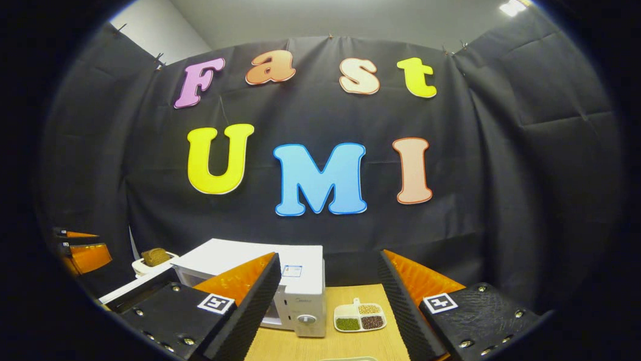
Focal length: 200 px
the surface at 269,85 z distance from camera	0.698 m
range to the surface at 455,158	0.683 m
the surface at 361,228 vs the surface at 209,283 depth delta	0.604 m
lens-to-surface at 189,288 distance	0.070 m
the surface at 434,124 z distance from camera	0.688 m
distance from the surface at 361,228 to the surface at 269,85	0.743 m
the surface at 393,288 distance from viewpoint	0.098 m
